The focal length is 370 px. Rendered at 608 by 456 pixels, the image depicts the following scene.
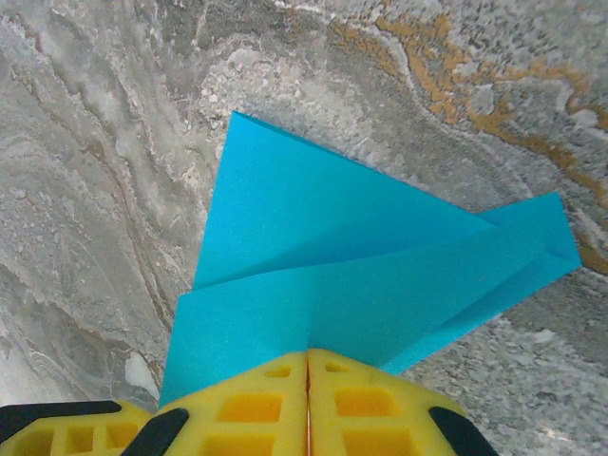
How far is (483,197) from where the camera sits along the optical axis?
0.245 feet

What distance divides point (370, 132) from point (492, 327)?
1.96 inches

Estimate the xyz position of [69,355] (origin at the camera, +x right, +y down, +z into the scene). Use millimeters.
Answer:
(-116, 63, 180)

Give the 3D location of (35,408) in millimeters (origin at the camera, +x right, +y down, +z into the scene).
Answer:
(-93, 62, 127)

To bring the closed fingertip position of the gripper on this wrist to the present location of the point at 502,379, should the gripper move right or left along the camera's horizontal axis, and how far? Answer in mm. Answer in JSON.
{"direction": "right", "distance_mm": 41}

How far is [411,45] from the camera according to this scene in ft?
0.249

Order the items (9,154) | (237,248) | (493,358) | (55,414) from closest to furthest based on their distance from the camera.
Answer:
(493,358) → (237,248) → (55,414) → (9,154)

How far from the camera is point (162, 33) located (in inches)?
4.32

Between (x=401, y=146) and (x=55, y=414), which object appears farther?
(x=55, y=414)

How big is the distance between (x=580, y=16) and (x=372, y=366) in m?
0.075

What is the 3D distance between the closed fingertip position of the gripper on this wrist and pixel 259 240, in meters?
0.035

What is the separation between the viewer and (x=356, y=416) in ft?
0.239

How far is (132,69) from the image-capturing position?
0.119 metres

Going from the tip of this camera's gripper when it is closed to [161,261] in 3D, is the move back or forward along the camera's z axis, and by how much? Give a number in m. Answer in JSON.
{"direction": "forward", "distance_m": 0.037}

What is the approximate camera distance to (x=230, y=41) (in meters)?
0.098

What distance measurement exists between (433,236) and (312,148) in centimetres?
3.4

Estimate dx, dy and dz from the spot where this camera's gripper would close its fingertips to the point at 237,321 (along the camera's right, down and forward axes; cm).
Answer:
(-2.0, -0.9, 1.2)

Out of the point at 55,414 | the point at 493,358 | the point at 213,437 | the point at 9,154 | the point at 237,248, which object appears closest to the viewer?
the point at 213,437

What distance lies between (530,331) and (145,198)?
0.389ft

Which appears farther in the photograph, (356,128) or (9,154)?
(9,154)

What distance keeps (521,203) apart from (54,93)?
0.165 m

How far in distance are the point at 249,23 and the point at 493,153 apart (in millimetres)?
67

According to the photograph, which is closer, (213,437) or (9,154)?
(213,437)

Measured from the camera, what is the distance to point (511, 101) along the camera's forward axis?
69 mm

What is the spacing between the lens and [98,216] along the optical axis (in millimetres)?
145

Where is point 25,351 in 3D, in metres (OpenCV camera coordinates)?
(-0.158, 0.070, 0.207)

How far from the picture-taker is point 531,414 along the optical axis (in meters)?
0.078
